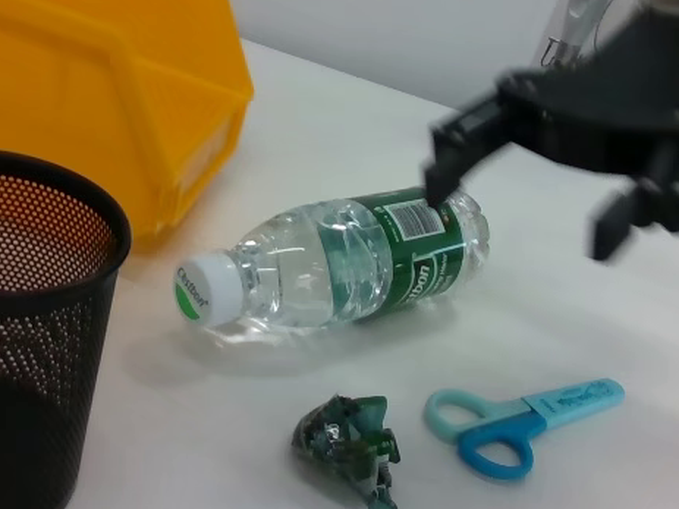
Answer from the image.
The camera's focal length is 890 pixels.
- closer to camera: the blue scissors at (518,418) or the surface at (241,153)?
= blue scissors at (518,418)
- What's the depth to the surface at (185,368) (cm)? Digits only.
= 38.2
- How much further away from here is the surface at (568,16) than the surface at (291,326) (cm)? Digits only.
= 35.0
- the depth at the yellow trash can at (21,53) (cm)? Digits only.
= 38.0
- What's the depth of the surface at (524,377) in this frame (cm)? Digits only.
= 45.1
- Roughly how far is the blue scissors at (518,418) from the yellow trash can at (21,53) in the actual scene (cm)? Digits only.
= 27.1
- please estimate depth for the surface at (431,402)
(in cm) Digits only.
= 40.5
